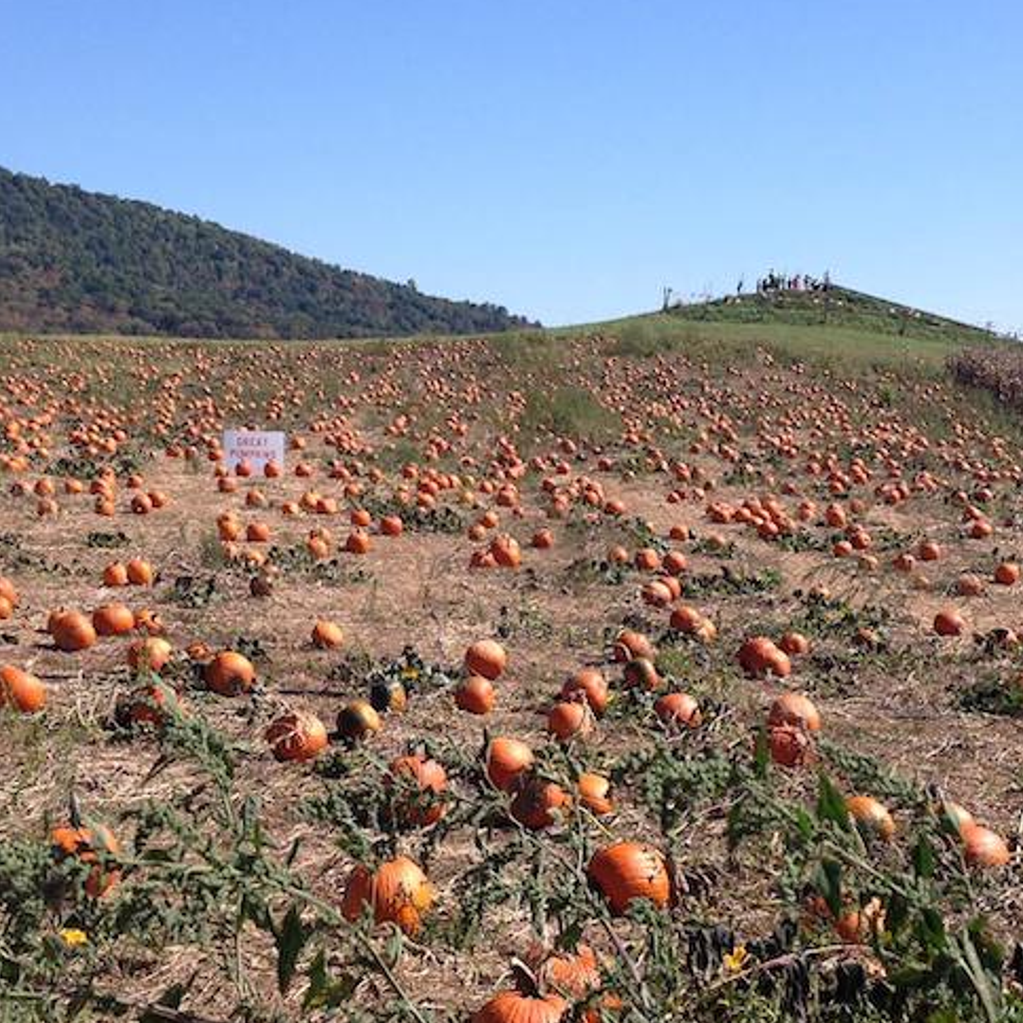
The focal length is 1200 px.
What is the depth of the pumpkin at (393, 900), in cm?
431.2
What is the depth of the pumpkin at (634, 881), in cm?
452.0
